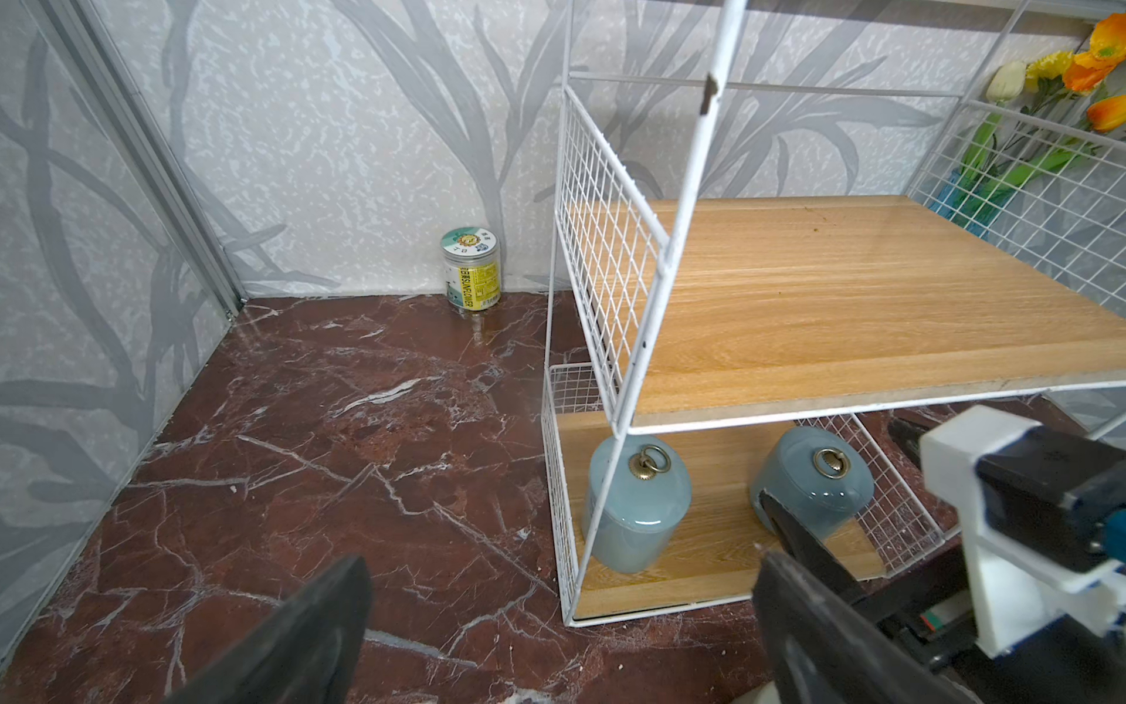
Test: the tin can located at <471, 245> width greater than 30 millimetres?
[A] Yes
[B] No
Answer:
A
Tell me the distance from the camera to the tin can located at <471, 245>.
[A] 1000 millimetres
[B] 545 millimetres
[C] 297 millimetres
[D] 1835 millimetres
Answer:
B
If you measured straight from the blue-grey canister located at <815, 473> to the tin can located at <471, 245> with a ruler, what would you get?
[A] 1737 millimetres
[B] 895 millimetres
[C] 461 millimetres
[D] 3370 millimetres
Answer:
C
